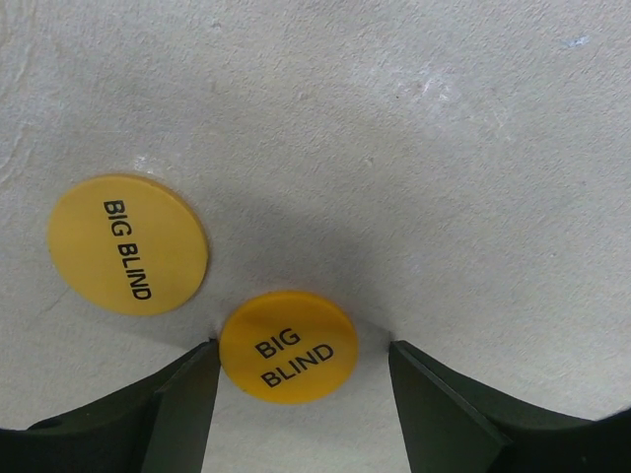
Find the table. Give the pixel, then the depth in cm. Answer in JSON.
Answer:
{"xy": [497, 138], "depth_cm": 12.4}

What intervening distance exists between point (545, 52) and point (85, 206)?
136 millimetres

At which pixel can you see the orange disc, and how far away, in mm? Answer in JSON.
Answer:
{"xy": [289, 347], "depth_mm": 148}

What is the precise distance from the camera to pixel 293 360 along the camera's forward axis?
0.492ft

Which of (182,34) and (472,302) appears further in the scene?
(472,302)

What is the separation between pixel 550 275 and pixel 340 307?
72 millimetres

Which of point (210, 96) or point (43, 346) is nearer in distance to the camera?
point (210, 96)

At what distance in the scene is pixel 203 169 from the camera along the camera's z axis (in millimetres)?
124

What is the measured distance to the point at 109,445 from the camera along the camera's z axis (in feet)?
0.199

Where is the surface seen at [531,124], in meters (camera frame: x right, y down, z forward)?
(0.062, -0.032, 0.123)

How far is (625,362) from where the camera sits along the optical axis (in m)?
0.164

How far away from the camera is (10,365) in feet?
0.499

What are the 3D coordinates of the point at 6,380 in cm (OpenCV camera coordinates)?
(-11.5, 5.4, 15.5)

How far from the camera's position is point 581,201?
0.439 feet

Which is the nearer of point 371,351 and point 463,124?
point 463,124

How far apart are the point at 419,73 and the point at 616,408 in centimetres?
16.1

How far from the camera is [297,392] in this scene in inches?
6.15

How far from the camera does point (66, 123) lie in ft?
0.383

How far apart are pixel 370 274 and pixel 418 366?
4.0 cm
